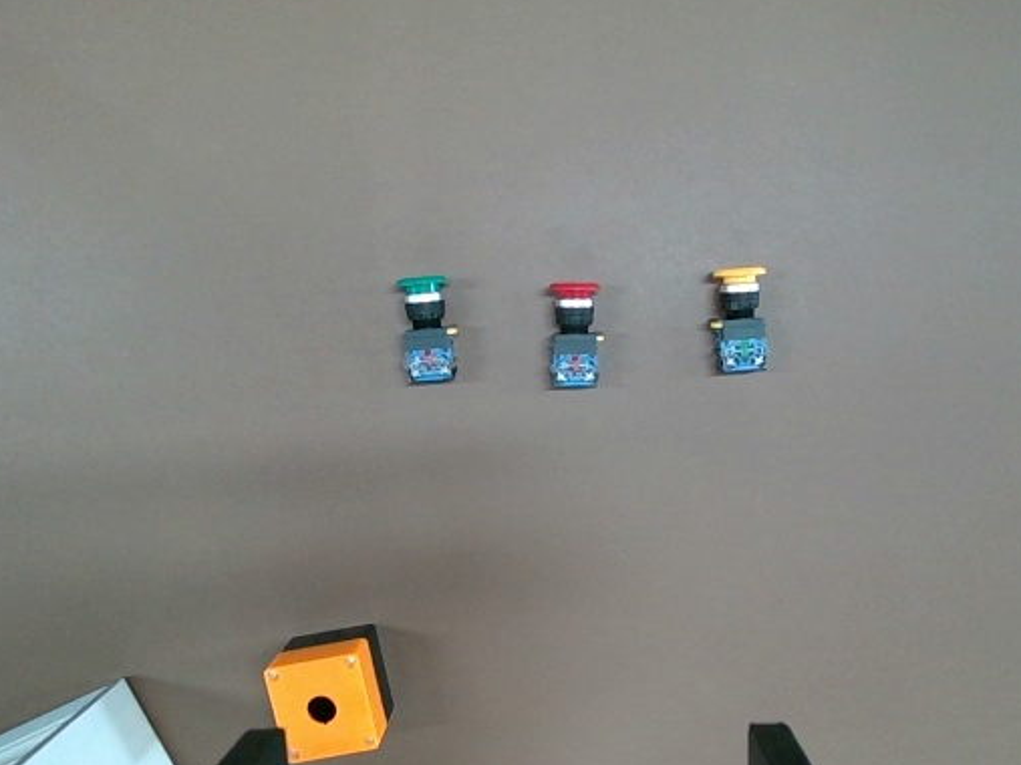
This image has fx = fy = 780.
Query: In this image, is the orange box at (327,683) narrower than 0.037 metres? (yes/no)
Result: no
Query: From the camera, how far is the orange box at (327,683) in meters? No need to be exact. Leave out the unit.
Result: 0.58
